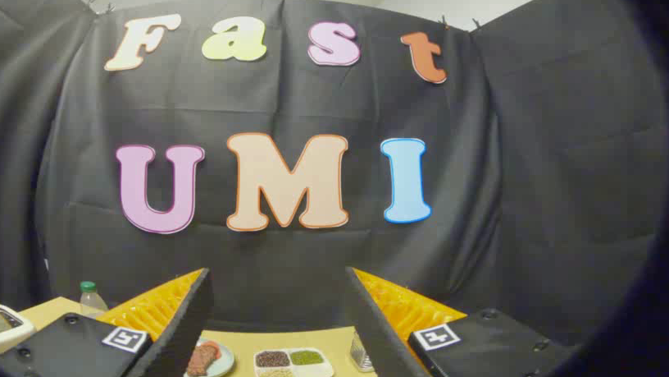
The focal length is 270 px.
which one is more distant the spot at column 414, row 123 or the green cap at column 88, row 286 The spot at column 414, row 123, it's more distant.
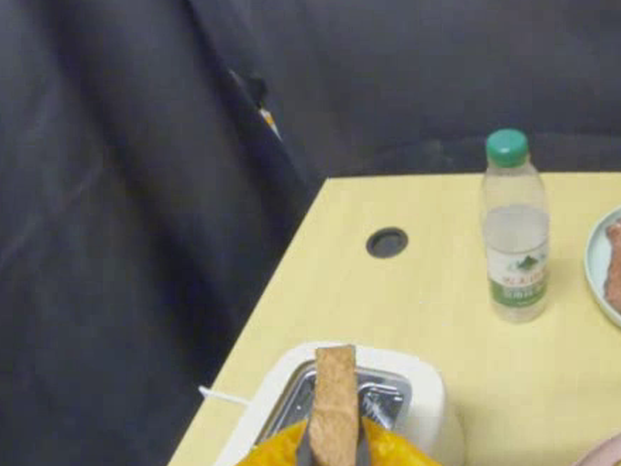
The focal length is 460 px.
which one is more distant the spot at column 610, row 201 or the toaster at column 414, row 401 The spot at column 610, row 201, it's more distant.
